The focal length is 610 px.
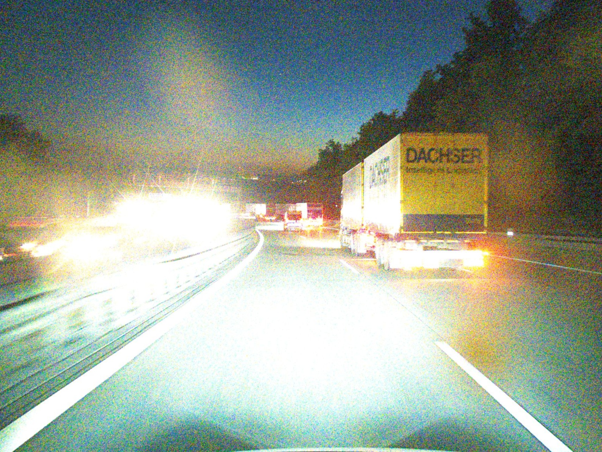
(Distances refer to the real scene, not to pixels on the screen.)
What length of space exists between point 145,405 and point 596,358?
5.02 m

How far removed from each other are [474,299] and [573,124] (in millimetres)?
33144

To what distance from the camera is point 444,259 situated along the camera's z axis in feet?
60.2

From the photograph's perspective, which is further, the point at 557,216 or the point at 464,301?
the point at 557,216

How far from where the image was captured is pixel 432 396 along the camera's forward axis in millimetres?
5469

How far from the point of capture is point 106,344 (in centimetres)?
797

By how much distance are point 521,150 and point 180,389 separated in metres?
43.5

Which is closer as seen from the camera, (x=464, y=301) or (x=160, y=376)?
(x=160, y=376)

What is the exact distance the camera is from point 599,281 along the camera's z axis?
53.2ft

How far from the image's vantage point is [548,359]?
6.86 meters

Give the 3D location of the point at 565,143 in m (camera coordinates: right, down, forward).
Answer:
(16.89, -5.00, 38.27)

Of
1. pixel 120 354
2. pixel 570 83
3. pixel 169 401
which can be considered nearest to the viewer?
pixel 169 401

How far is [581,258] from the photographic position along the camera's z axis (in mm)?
25982

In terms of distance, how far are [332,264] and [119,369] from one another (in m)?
16.5

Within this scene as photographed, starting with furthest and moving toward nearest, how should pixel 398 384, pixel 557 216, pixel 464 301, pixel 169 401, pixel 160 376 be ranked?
pixel 557 216
pixel 464 301
pixel 160 376
pixel 398 384
pixel 169 401

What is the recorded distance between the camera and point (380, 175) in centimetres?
2081

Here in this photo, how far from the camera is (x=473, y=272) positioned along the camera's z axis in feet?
61.5

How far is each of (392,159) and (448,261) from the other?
12.0 feet

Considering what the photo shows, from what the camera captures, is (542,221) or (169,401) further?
(542,221)

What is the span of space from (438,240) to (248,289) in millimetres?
5634

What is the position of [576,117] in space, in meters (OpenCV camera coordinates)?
(19.09, -7.14, 41.42)

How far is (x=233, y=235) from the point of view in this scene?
2526 centimetres

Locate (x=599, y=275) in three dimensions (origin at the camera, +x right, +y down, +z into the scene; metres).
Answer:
(8.79, 1.40, 17.65)
